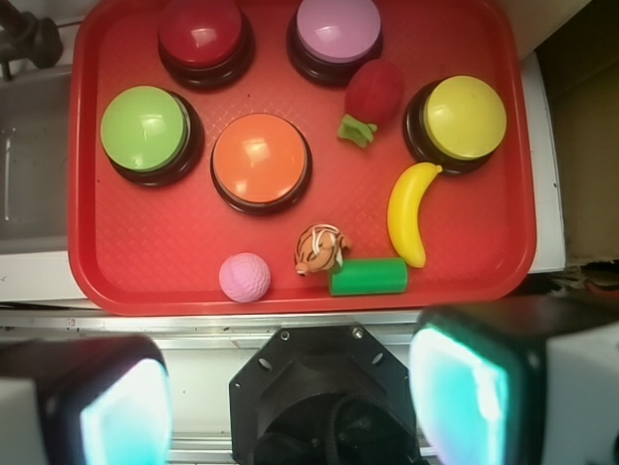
[request] Does the gap between the lens and the green cylinder at pixel [368, 275] exceed 6 in?
[1] No
[2] Yes
[reply] 2
[request] Could you tell me how far apart the banana at pixel [408, 210] and the green cylinder at pixel [368, 275] really are?
[1] 14.8 in
[2] 8.2 in
[3] 4.5 in
[4] 2.5 in
[reply] 4
[request] Estimate the camera's range to the banana at pixel [408, 210].
[1] 10.8 in
[2] 82.4 in
[3] 21.3 in
[4] 41.9 in
[reply] 1
